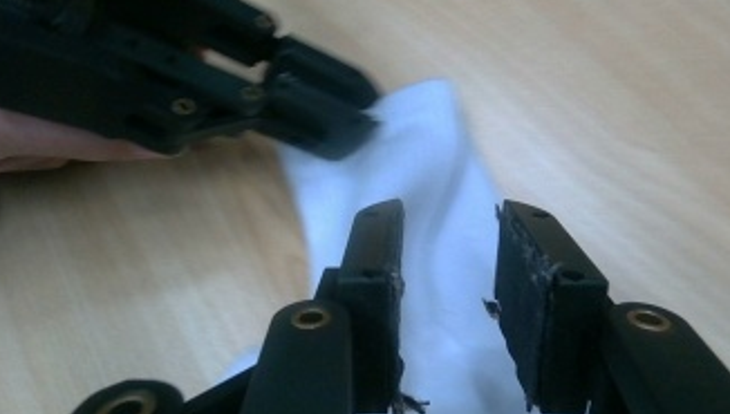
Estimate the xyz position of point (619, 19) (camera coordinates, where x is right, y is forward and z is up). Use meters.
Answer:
(0.111, 0.207, 0.082)

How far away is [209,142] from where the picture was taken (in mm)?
217

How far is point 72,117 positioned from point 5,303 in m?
0.104

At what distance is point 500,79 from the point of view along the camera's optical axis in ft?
0.668

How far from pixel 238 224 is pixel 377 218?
0.112 metres

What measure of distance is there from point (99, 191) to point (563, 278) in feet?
0.666

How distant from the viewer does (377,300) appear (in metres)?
0.076

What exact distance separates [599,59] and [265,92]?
13.8cm

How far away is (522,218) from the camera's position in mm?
91

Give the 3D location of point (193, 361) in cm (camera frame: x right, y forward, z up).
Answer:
(-6.0, 17.3, -5.4)

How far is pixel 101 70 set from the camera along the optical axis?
13.1 centimetres

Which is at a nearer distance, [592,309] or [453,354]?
[592,309]

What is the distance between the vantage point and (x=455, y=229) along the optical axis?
0.565 feet

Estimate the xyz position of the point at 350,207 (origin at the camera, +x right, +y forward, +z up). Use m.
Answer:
(-0.005, 0.179, 0.000)

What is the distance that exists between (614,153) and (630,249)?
3.9cm

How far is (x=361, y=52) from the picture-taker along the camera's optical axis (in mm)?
224

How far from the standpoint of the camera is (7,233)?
0.214 m

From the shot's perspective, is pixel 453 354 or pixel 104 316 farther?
pixel 104 316

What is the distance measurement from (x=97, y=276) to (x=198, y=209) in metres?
0.046

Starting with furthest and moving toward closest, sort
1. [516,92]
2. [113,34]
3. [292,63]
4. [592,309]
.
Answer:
[516,92] → [292,63] → [113,34] → [592,309]

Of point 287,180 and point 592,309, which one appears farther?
point 287,180

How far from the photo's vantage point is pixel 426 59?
216 millimetres

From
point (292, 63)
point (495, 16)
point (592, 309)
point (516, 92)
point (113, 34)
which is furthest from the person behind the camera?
point (495, 16)
